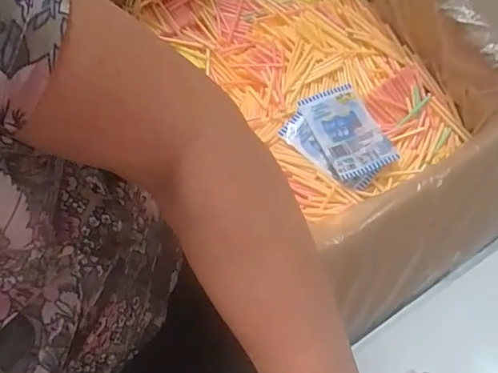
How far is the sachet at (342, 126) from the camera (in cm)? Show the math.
Opposite edges: (322, 91), (372, 172)
Physical size ≈ 9.8 cm
Size in pixels = √((372 − 322)² + (172 − 91)²) = 95 px
Focal length ≈ 450 px
Distance from the camera = focal length × physical size / size in pixels = 450 × 9.8 / 95 = 46.4 cm
